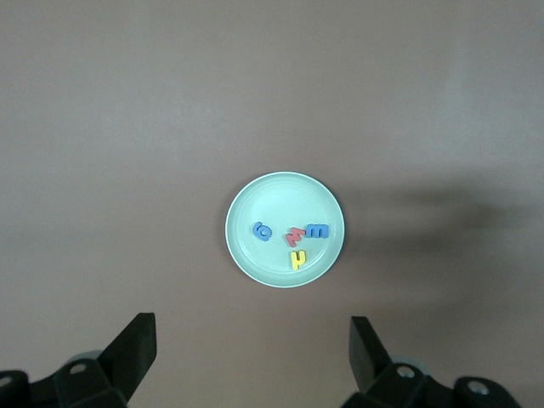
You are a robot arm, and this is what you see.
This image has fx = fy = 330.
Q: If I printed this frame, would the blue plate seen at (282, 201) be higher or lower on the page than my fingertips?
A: higher
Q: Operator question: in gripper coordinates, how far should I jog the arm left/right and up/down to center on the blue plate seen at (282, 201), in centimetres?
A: right 2.3 cm; up 3.6 cm
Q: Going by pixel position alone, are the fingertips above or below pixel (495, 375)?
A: above
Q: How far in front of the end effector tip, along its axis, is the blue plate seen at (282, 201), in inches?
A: approx. 16.0 in
